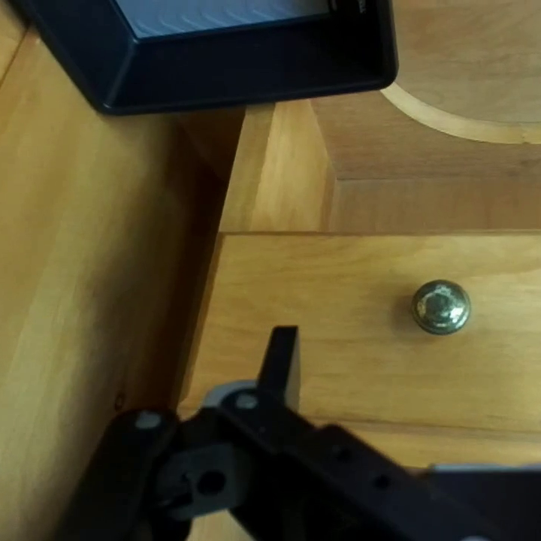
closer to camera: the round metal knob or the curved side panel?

The round metal knob.

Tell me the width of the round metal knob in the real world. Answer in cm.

2.2 cm.

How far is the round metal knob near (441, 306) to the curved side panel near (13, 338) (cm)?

20.2 cm.

